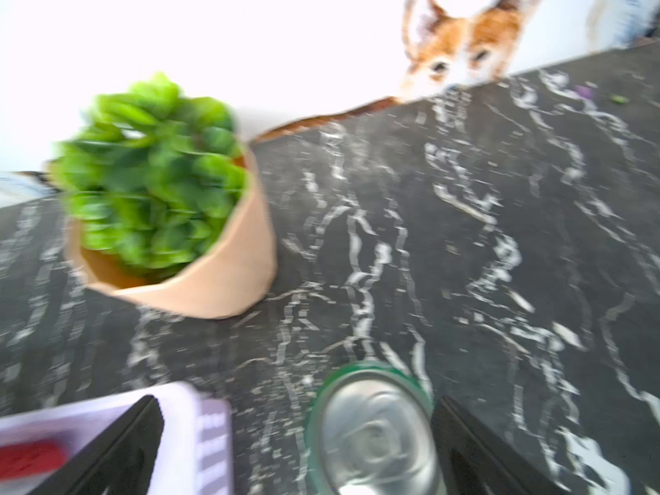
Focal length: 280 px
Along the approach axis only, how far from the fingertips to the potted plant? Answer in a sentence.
That'd be 0.092 metres.
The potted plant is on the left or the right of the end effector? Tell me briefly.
From what I can see, left.
